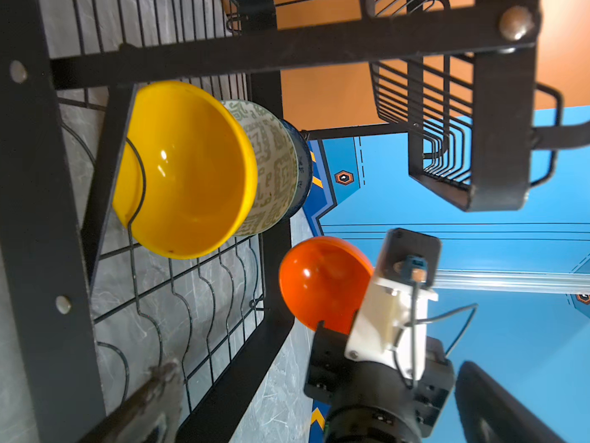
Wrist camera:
- Distance from camera to the pale green geometric-patterned bowl near (273, 162) minus distance to point (196, 137): what is it (millimetres)? Just the number.
= 53
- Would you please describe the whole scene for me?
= A black metal rack with wire shelving holds a glossy yellow bowl, with a pale patterned bowl and a dark-rimmed bowl behind it. An orange bowl sits beside a black and white mechanical device with cables, and a black wire basket is attached to the rack. The background has bright blue and orange surfaces, and there is a grey marbled surface behind the rack.
- Is distance camera to point (196, 224) smaller than 470 millimetres? (yes/no)
= Yes
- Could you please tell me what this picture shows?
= It shows bowls, including a yellow one and a patterned one, in a black metal wire rack, with an orange bowl next to a black and white mechanical device.
- Camera-to-point (20, 425) range (millimetres)? Just the number.
= 181
- Between point (49, 226) and the glossy plain yellow round bowl near (189, 171), which is further from where the shot was taken?
= glossy plain yellow round bowl near (189, 171)
